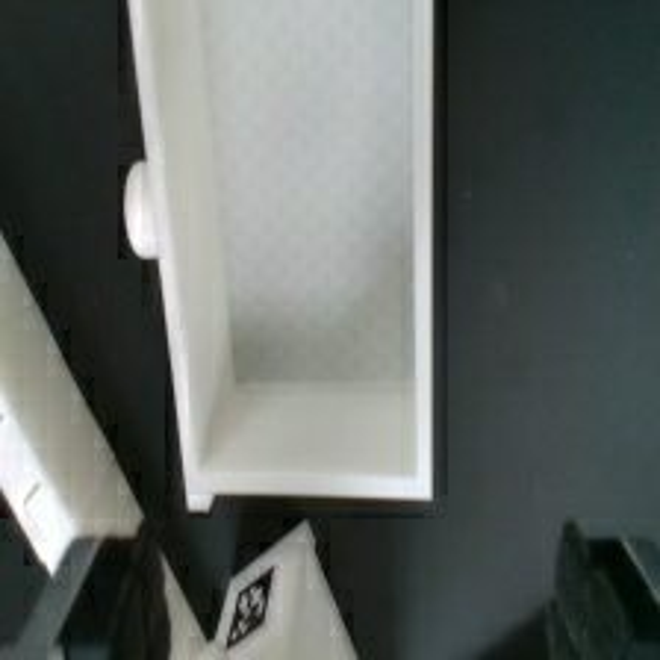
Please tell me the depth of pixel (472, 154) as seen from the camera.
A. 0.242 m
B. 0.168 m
B.
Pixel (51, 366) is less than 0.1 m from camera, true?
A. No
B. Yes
A.
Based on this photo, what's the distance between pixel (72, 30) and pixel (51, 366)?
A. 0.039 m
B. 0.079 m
B.
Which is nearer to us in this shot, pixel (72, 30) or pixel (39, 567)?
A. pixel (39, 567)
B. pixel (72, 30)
B.
